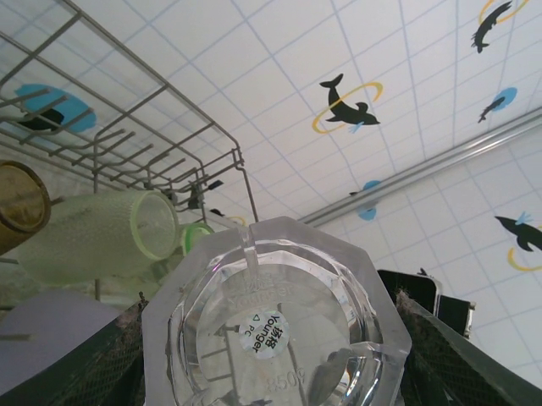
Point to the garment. garment not found
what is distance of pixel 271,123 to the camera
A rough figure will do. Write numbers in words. fifty-four centimetres
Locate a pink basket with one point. no pink basket in view
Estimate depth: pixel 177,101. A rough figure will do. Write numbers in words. forty-five centimetres
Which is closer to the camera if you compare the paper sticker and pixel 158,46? the paper sticker
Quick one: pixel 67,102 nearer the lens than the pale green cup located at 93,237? no
